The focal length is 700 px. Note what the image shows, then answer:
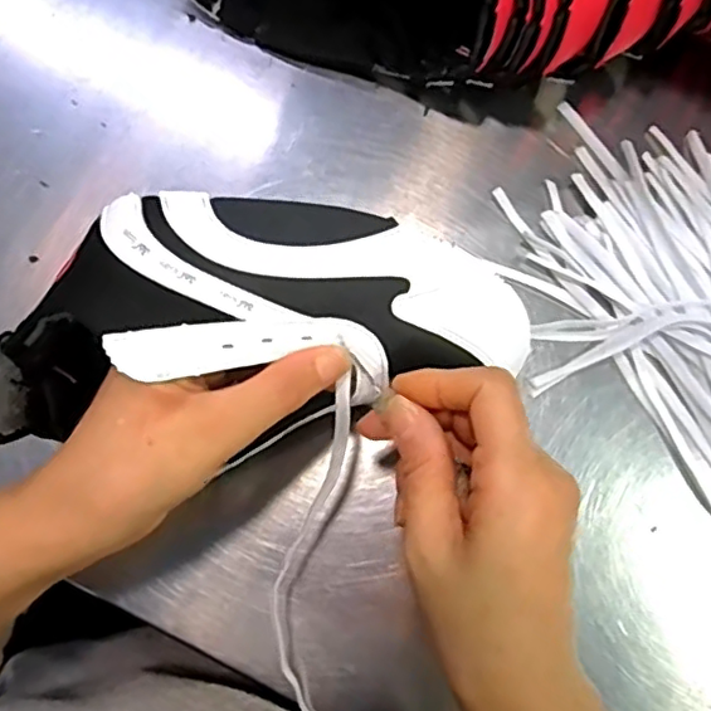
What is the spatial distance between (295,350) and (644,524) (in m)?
0.217

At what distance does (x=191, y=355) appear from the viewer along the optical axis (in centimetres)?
25.9

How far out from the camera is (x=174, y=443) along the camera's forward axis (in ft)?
0.832

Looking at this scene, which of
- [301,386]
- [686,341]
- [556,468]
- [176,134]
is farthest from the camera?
[176,134]

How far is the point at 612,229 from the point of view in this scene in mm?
377

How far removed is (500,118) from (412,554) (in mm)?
288

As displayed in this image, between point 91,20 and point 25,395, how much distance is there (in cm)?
25.4

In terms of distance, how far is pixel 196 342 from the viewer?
259mm

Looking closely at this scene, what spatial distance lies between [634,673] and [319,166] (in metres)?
0.319

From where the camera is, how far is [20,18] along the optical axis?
42.5 cm

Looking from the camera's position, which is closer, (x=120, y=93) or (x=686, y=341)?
(x=686, y=341)

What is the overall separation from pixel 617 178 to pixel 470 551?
0.816ft

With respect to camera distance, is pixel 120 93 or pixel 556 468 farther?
pixel 120 93

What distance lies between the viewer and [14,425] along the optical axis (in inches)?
11.62

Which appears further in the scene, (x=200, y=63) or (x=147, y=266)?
(x=200, y=63)

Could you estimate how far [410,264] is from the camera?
28.3 cm

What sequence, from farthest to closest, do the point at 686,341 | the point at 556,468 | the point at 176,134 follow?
the point at 176,134, the point at 686,341, the point at 556,468

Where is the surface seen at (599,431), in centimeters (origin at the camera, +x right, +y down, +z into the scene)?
(13.0, 4.0, 37.2)

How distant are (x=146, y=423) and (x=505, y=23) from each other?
0.249m

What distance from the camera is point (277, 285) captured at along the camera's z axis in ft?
0.886

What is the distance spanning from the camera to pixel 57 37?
16.66 inches

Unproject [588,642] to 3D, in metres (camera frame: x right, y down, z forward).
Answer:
(0.119, 0.147, 0.360)

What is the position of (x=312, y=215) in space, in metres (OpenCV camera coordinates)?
(-0.017, -0.056, 0.282)
